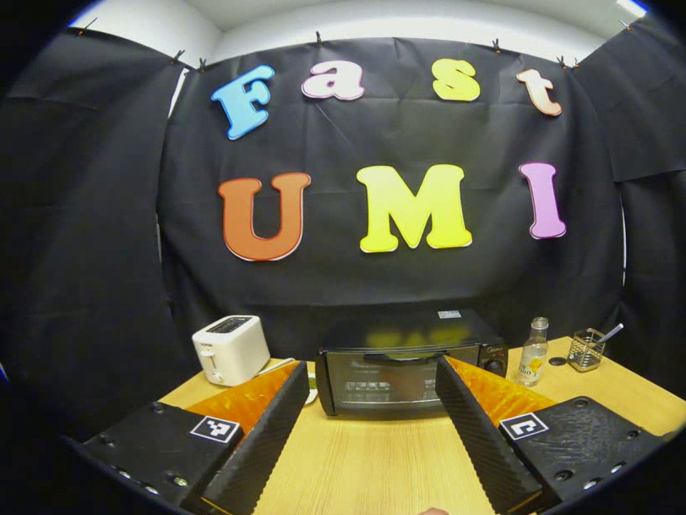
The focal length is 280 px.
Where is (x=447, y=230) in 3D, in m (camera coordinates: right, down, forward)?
(0.316, -0.093, 0.774)

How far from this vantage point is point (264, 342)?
2.477 feet

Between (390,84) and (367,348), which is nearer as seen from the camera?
(367,348)

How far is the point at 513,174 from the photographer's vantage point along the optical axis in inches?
28.60

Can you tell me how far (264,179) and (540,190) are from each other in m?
0.931

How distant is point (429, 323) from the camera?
0.533 meters

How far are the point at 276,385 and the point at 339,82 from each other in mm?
1052

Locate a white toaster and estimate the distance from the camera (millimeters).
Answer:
[231, 348], 582 millimeters

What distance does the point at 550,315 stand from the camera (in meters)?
0.721

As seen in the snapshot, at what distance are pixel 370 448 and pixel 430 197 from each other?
76.6 centimetres

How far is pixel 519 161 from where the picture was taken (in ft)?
2.367

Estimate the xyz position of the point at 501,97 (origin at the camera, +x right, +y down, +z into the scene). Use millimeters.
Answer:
(567, -674, 703)

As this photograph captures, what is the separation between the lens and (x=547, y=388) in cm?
41.6

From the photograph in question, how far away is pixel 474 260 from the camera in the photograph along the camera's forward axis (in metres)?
0.754

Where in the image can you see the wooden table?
[377, 470]

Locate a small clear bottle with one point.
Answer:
(533,351)

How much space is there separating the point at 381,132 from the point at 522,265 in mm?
678

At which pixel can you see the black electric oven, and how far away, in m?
(410, 366), 0.428 m

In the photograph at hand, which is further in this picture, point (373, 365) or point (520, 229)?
point (520, 229)

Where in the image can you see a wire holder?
(586, 351)

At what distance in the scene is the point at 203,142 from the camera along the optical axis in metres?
0.833

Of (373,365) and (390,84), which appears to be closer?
(373,365)
